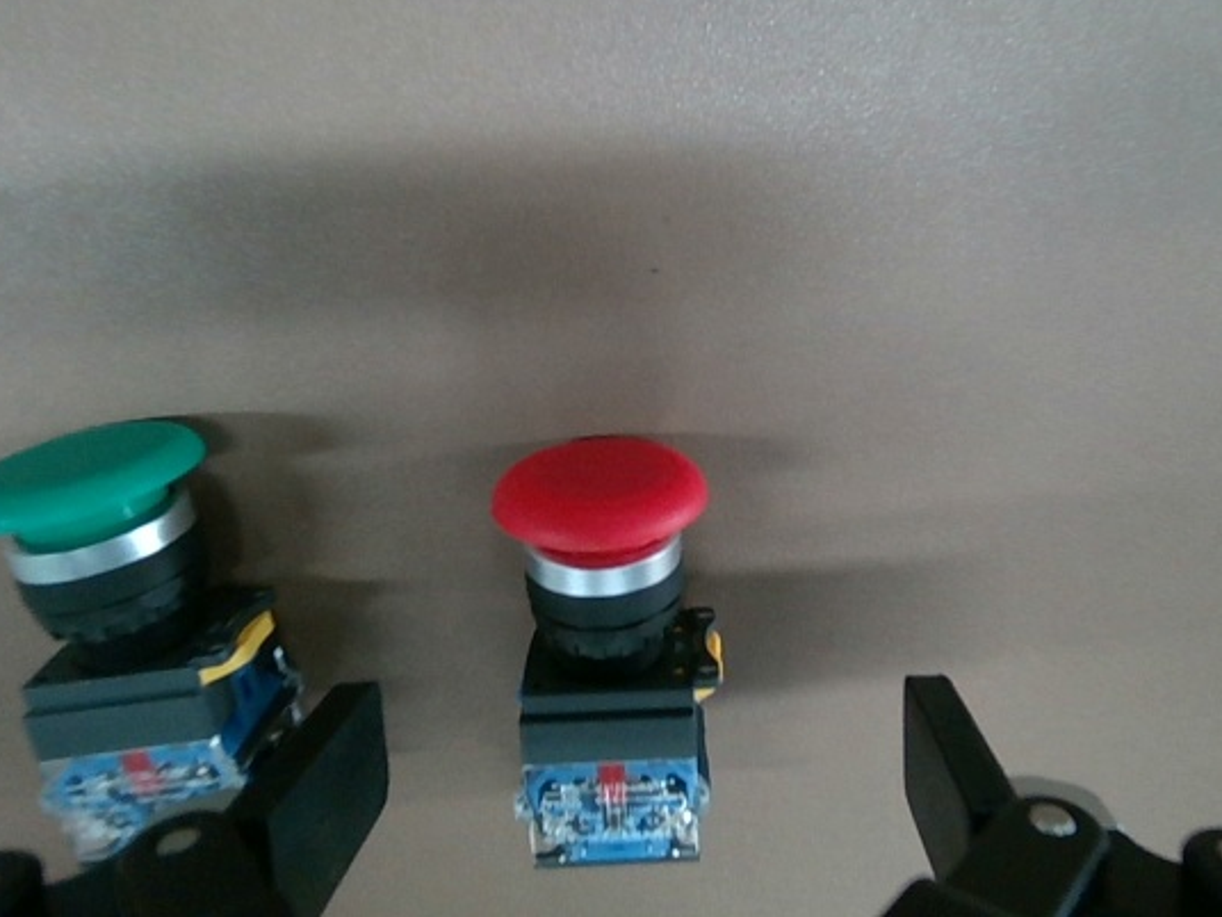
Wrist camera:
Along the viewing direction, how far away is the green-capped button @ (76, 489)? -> approximately 0.152 m
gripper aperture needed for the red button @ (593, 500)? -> approximately 0.039 m
